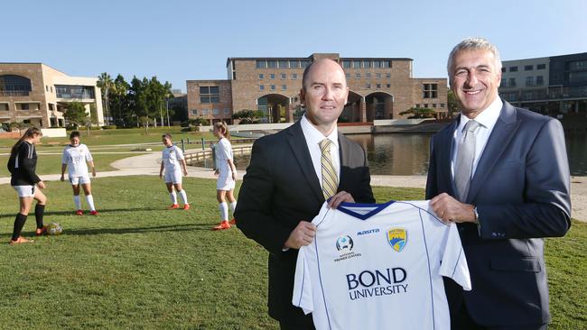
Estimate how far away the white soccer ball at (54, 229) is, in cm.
758.6
